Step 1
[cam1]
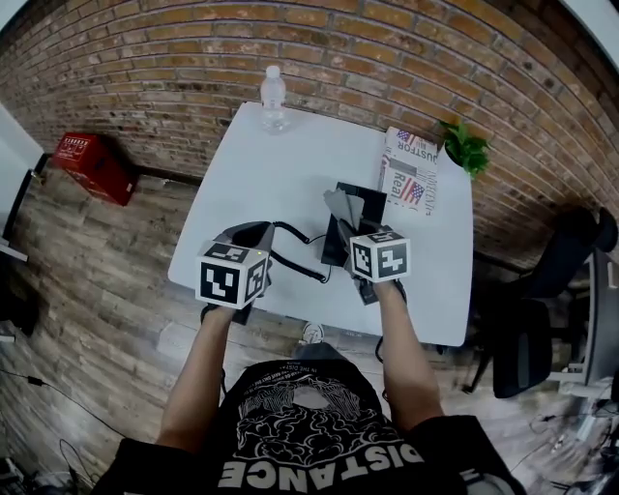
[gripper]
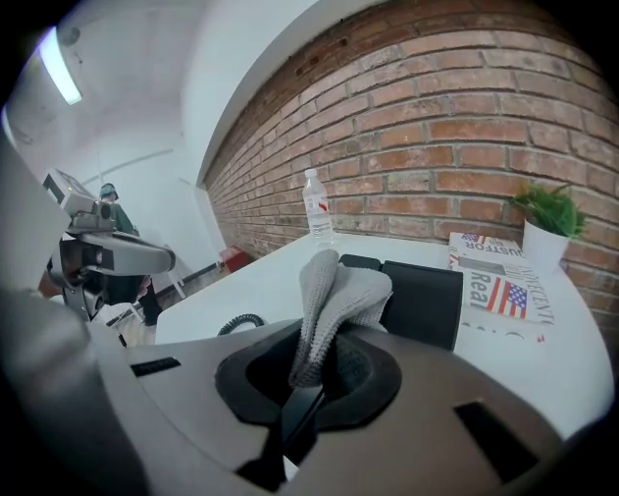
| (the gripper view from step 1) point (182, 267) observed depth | 209 cm |
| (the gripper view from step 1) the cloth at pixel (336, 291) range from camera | 10 cm |
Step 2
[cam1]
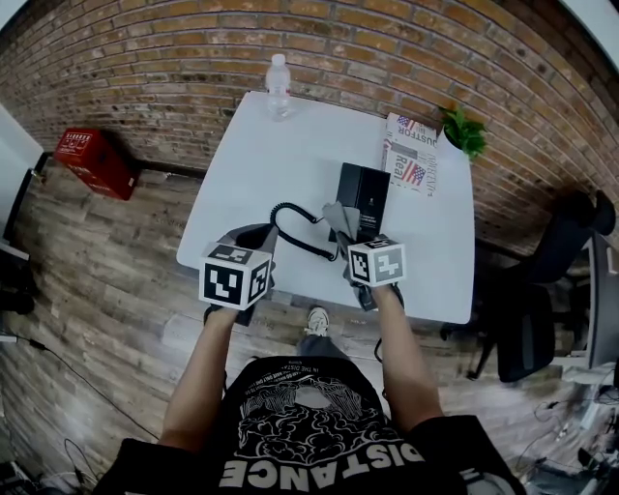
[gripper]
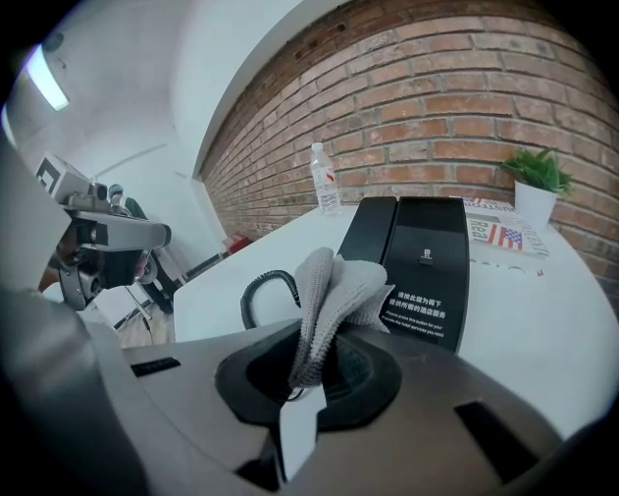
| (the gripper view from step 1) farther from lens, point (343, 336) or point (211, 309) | point (211, 309) |
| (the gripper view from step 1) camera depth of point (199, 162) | 120 cm |
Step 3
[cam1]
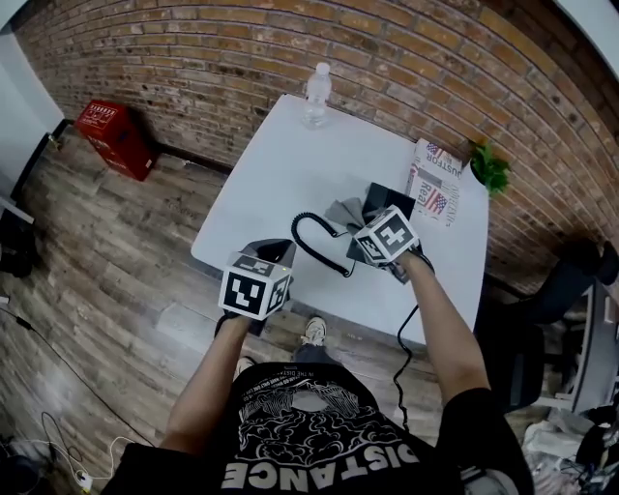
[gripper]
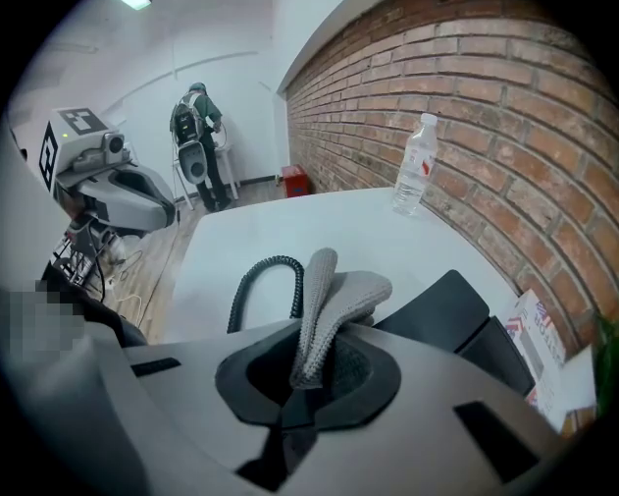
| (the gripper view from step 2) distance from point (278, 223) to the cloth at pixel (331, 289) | 91 cm |
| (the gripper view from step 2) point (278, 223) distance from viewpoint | 97 cm |
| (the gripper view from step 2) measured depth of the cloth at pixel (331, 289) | 10 cm |
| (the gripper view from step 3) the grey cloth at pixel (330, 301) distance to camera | 10 cm |
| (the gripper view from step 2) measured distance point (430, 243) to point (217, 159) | 167 cm |
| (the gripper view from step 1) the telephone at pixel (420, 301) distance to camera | 9 cm |
